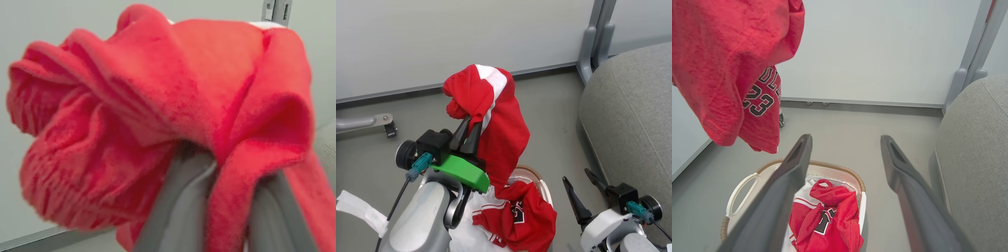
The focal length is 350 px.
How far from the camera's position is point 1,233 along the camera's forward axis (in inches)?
27.07

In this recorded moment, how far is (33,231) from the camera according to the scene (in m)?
0.715

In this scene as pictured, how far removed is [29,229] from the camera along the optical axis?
71.0 cm

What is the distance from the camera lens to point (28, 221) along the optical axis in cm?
69.7

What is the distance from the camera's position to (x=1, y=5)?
0.509m

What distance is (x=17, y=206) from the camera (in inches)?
26.47

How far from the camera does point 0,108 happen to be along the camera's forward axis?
0.578m

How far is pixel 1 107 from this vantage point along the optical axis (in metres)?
0.578

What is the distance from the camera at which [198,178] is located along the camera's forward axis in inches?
3.21
